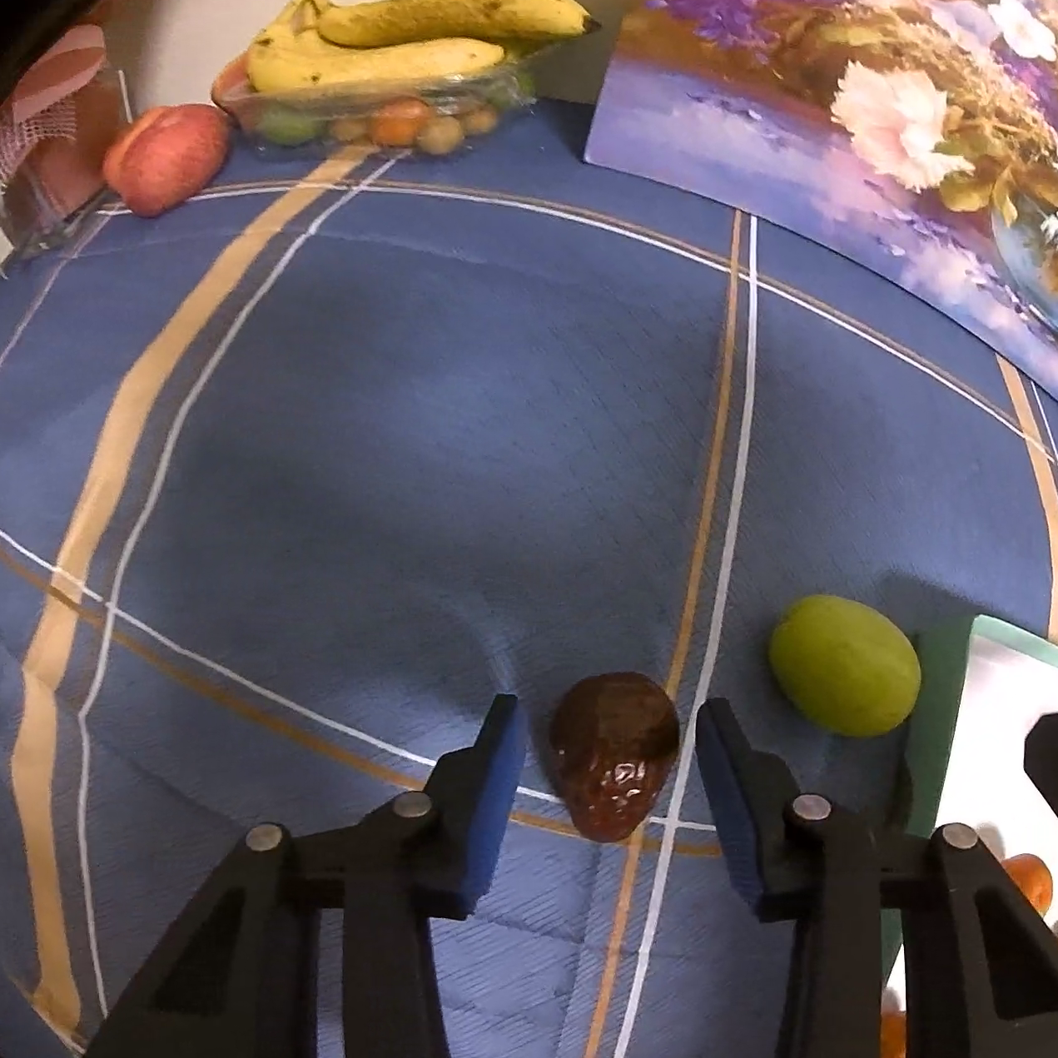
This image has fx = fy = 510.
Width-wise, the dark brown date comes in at 0.03 metres.
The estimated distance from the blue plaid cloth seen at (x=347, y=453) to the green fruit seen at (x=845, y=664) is 0.16 metres.
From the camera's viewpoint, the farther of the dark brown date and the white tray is the white tray.
